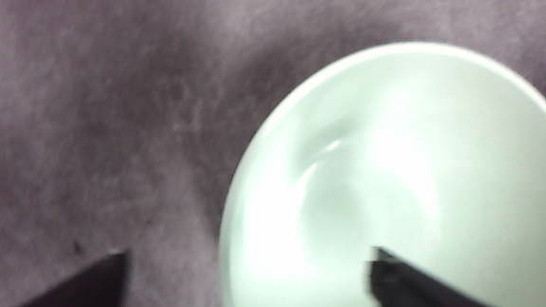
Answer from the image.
is the bowl near x=396, y=221 on the gripper's right side
Write 1 for yes and 0 for no. 1
depth of the bowl near x=396, y=221
Answer in meters. Digits only. 0.192
